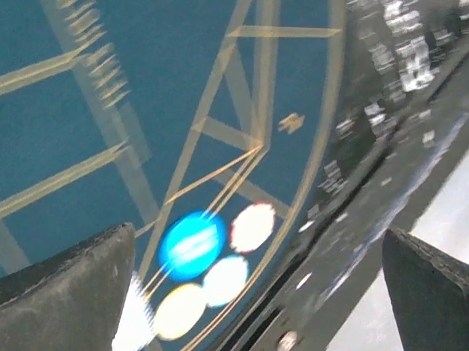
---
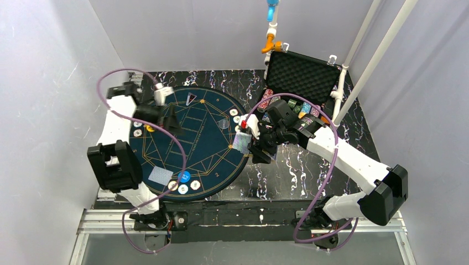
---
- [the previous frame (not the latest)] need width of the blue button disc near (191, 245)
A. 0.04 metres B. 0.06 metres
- B.
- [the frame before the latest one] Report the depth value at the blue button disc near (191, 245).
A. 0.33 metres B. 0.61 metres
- A.
